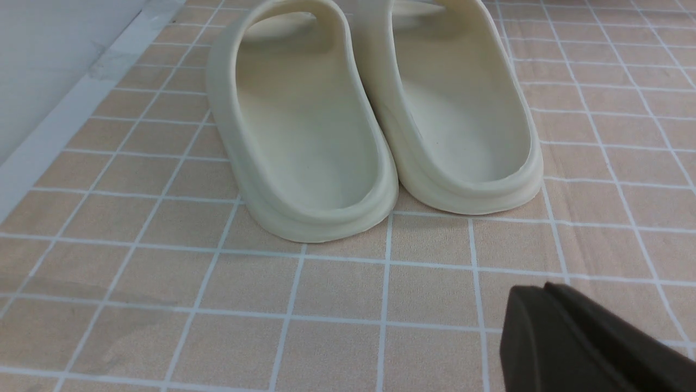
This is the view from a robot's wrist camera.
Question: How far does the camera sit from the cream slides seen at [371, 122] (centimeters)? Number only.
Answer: 30.4

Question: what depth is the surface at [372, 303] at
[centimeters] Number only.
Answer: 25.4

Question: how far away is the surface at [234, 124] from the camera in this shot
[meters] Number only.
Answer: 0.301

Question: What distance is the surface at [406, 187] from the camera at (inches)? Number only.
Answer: 11.9

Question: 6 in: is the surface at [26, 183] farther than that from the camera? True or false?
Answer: true

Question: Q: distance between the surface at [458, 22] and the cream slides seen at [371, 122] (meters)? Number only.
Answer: 0.126

